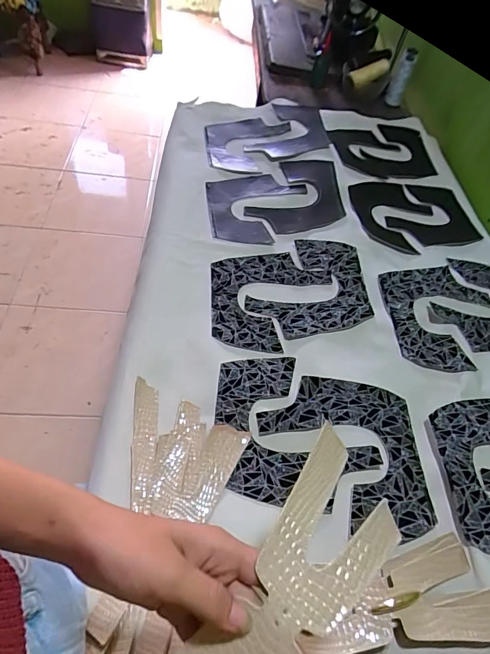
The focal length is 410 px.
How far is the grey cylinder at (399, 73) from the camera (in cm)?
103.1
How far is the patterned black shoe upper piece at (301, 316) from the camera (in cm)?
61.0
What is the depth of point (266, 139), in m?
0.816
